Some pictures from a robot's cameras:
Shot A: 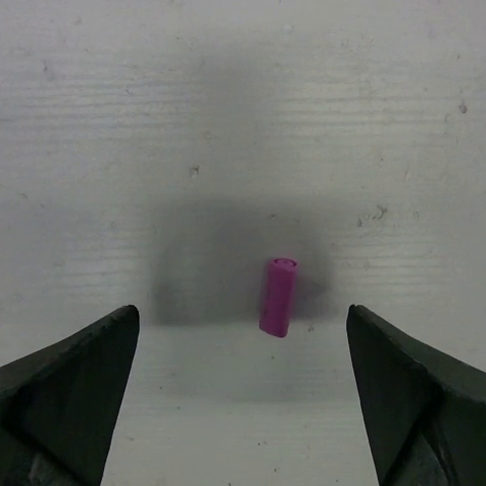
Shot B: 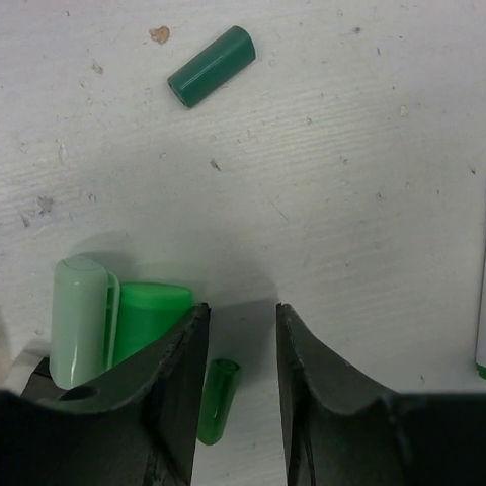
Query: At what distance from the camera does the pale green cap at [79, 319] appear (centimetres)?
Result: approximately 12.8 cm
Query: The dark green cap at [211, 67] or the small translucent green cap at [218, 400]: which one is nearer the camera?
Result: the dark green cap
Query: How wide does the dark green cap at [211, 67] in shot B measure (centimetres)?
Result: approximately 1.2 cm
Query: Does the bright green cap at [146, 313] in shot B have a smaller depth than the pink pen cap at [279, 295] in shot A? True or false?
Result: true
